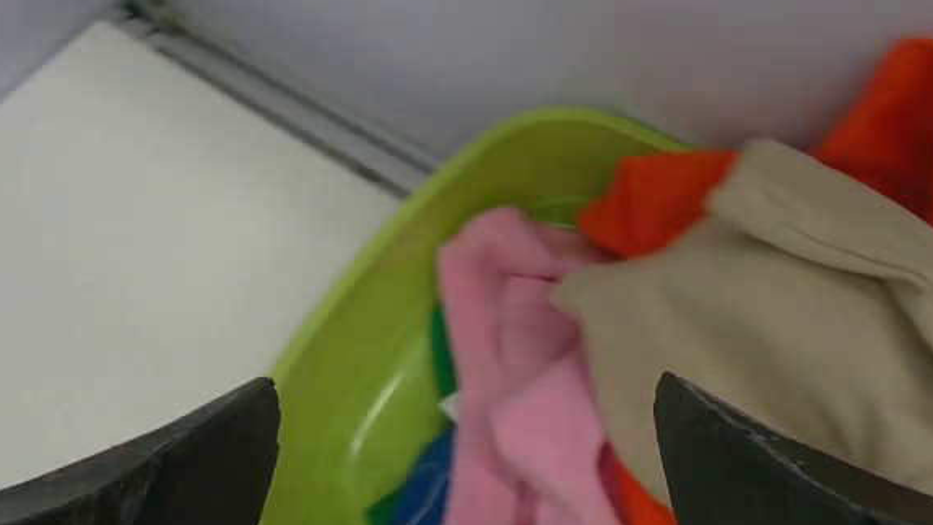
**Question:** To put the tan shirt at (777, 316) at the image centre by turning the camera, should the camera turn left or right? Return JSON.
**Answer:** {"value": "right"}

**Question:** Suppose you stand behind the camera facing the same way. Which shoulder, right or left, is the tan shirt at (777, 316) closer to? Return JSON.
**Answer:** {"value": "right"}

